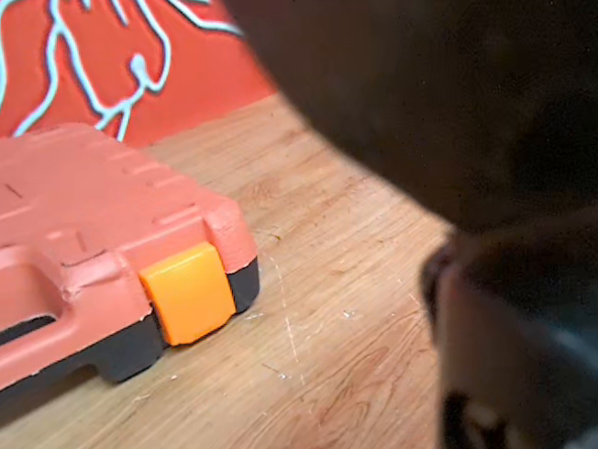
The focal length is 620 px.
Length of the straight line joining the spot at pixel column 271, row 371 and the spot at pixel column 60, row 245? (in cm)
Roughly 10.3cm.
At what distance from the camera does the spot at pixel column 239, row 129 appear? (in cm)
It's 61.1cm away.
At what distance from the camera does the spot at pixel column 271, row 371 appear? (in cm)
Approximately 31.7cm.
Check whether the distance from the camera to the spot at pixel column 162, row 404 is below 75cm.
Yes
What's the range from the camera to the spot at pixel column 4, row 364? (in cm)
Roughly 29.8cm.
How far from the spot at pixel column 4, row 364 is the spot at pixel column 158, row 440? (in cm)
That's roughly 6.2cm.
Tell me the distance from the camera to the spot at pixel column 233, row 250. (in cm)
It's 34.3cm away.
Where along the depth axis is the spot at pixel column 60, row 245, counting from the camera? (in cm)
Somewhere near 33.0cm.
